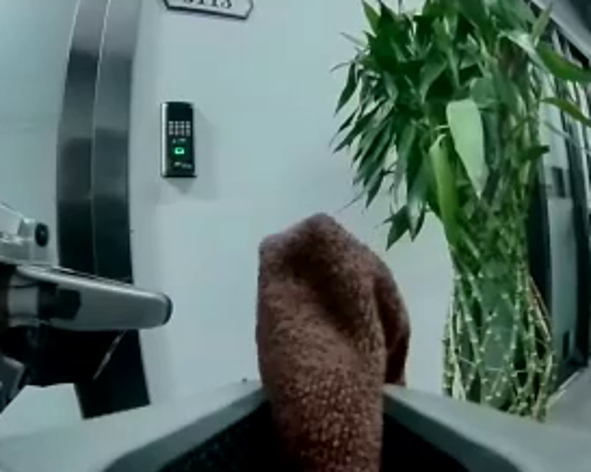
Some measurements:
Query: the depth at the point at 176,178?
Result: 77.6 cm
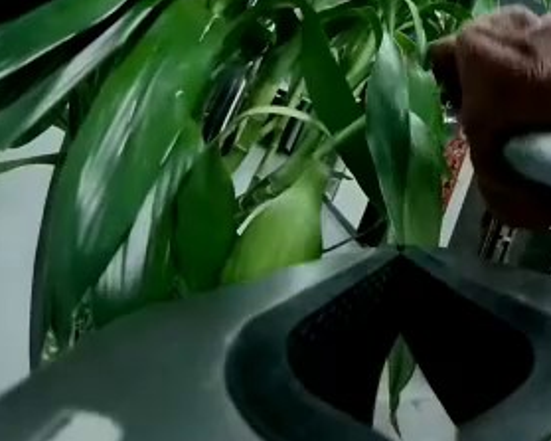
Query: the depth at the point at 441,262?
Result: 9.2 cm
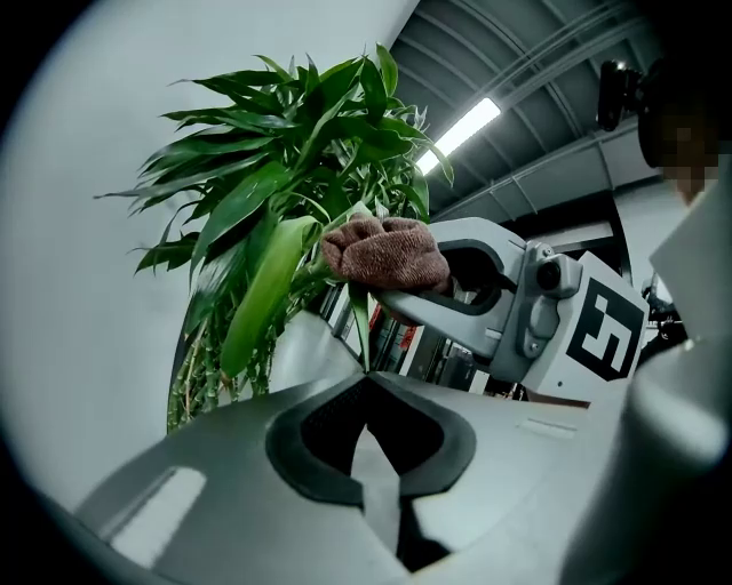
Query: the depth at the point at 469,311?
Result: 11.0 cm
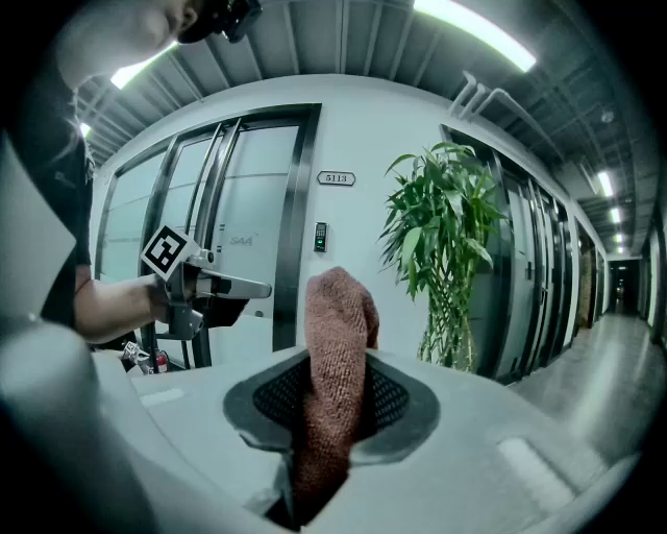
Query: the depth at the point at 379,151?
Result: 103.8 cm
